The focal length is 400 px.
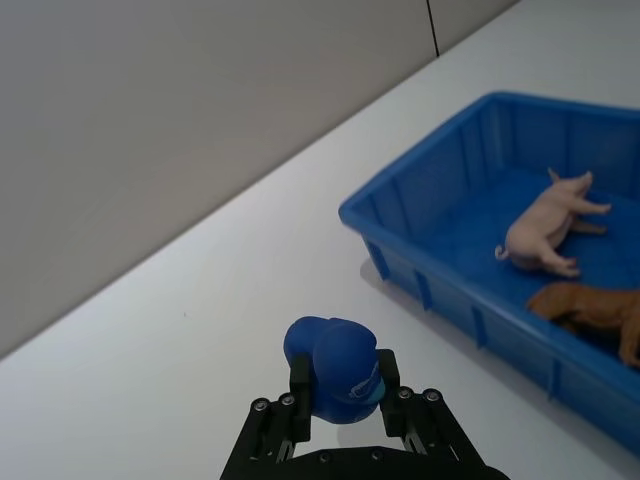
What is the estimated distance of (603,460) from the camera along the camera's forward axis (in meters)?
0.186

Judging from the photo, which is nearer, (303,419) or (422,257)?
(303,419)

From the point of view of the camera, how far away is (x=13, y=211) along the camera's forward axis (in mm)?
379

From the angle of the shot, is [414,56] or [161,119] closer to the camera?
[161,119]

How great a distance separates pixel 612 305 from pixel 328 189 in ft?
0.932

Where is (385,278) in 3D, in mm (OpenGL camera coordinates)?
(50, -35, -307)

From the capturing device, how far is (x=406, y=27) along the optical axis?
54.3 cm

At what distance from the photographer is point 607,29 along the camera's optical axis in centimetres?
46.8

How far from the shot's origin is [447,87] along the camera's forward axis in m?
0.509

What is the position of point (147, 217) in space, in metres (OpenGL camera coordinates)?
(-0.200, 0.019, -0.452)

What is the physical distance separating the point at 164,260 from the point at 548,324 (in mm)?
386

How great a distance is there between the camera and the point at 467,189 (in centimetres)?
33.0

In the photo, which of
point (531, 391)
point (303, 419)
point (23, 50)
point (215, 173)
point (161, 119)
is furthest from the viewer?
point (215, 173)

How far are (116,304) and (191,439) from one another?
20.5cm

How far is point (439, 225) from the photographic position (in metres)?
0.320

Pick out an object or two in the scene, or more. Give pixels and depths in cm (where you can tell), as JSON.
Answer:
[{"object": "white table", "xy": [179, 340], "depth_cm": 33.2}, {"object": "blue toy", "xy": [336, 370], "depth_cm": 15.0}, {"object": "blue box", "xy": [440, 296]}, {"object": "pink pig", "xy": [544, 221], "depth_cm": 25.7}]

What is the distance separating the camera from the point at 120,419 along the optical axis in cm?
29.0

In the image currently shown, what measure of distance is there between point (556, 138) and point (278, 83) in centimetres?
31.4
